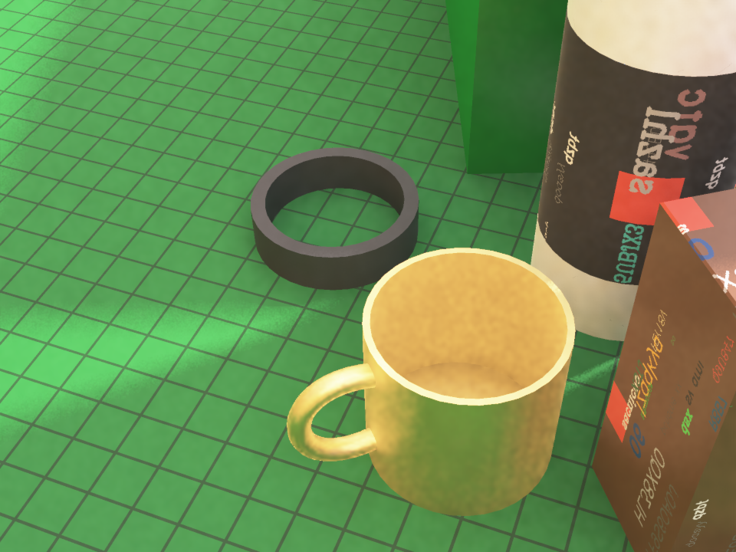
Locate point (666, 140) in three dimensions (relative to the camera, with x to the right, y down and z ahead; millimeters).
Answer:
(122, -55, 393)

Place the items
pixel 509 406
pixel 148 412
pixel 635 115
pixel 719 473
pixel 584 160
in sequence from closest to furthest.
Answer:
pixel 719 473
pixel 509 406
pixel 635 115
pixel 584 160
pixel 148 412

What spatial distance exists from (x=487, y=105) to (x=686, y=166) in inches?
6.35

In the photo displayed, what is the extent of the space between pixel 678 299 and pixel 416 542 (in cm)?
15.8

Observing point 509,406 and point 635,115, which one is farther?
point 635,115

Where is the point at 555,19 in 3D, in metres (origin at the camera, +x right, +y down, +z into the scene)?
(0.098, -0.134, 0.503)

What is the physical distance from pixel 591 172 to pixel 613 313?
8.2cm

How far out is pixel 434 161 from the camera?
58.5 cm

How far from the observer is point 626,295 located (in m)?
0.458

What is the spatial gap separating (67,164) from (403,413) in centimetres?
31.5

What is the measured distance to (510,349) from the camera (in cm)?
44.8

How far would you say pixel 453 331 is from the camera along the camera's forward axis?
452 millimetres

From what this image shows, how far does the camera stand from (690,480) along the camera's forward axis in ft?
1.102

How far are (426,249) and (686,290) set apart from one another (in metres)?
0.230

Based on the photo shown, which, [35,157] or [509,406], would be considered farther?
[35,157]

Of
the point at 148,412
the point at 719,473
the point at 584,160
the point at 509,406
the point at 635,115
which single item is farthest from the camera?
the point at 148,412

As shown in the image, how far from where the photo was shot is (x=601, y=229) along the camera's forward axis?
1.431ft

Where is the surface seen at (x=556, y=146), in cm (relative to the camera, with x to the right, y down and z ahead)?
(8.6, -5.9, 43.8)

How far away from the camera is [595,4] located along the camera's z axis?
0.375 m

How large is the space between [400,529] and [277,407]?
0.086m

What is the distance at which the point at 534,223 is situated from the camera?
544 mm

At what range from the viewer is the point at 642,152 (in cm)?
40.0
